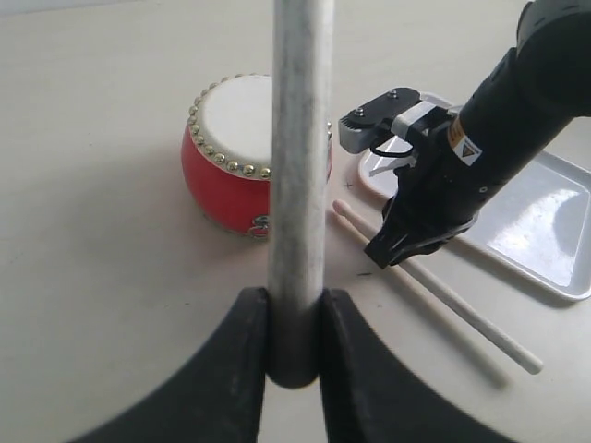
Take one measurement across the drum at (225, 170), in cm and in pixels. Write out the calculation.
Real span ~ 13.3 cm
Endpoints: (225, 227), (227, 78)
Span in pixels = sqrt((227 - 225)**2 + (227 - 78)**2) = 149 px
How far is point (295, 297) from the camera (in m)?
0.11
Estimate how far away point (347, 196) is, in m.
0.48
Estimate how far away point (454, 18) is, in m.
0.72
